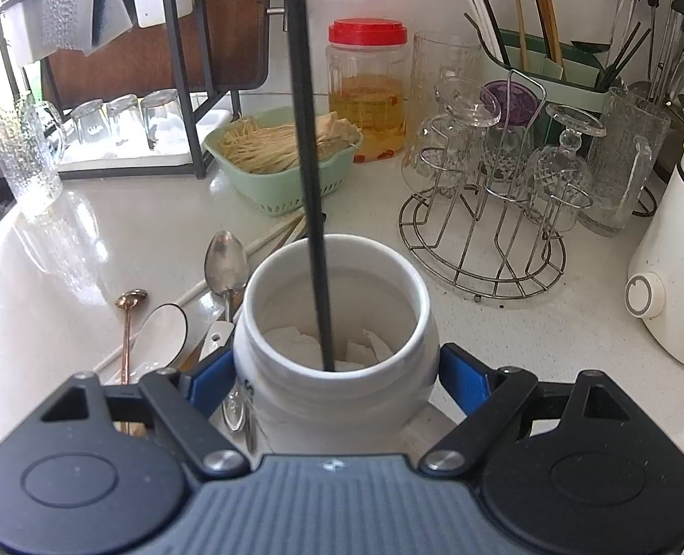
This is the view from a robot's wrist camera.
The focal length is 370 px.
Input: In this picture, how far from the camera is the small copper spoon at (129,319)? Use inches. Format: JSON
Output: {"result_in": 11}
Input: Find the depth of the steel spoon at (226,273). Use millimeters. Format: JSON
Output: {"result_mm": 293}
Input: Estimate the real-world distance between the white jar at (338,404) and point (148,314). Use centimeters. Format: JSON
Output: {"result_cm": 24}
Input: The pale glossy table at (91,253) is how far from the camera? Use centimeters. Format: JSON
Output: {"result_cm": 33}
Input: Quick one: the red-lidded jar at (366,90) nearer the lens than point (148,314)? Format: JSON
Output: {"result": false}
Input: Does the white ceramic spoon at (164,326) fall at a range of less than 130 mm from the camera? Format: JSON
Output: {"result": false}
